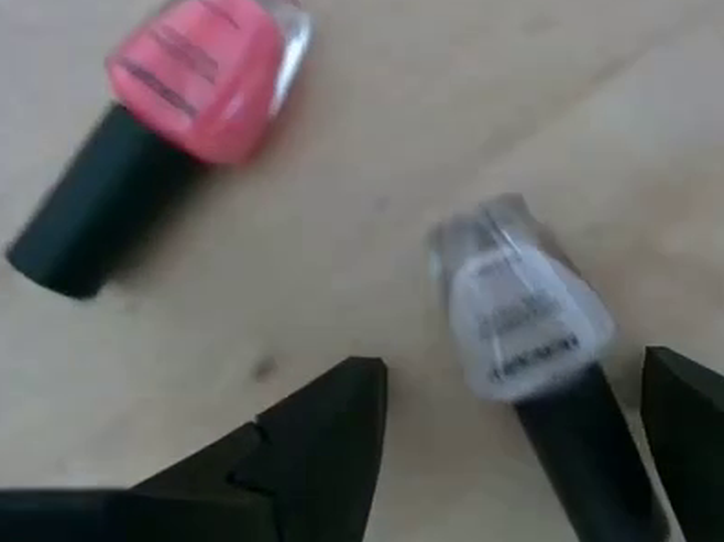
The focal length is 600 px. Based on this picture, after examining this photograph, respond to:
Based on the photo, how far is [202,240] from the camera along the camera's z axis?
110 mm

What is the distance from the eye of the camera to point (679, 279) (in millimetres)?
96

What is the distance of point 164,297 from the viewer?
0.11m

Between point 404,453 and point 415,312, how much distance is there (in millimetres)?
25

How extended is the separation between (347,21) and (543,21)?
0.112 ft

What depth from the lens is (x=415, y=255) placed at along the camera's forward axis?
104 mm

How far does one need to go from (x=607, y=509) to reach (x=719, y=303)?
4.0 cm

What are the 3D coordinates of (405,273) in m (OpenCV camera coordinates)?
(0.008, 0.000, 0.104)

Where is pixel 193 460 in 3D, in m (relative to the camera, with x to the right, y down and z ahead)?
(-0.018, 0.021, 0.069)

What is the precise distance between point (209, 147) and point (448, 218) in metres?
0.04

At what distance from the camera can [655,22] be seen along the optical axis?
0.10 meters

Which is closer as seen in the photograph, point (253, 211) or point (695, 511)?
point (695, 511)

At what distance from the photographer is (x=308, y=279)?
0.352 ft

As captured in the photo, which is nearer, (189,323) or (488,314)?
(488,314)

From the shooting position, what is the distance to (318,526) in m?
0.07

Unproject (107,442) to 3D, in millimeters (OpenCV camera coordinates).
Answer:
(-45, 31, 114)

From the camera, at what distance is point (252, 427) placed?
76 mm

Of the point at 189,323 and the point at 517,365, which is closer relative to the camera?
the point at 517,365

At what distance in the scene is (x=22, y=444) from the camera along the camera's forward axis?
0.383ft

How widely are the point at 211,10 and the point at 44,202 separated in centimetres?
4.2

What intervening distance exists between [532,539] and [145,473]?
70 millimetres
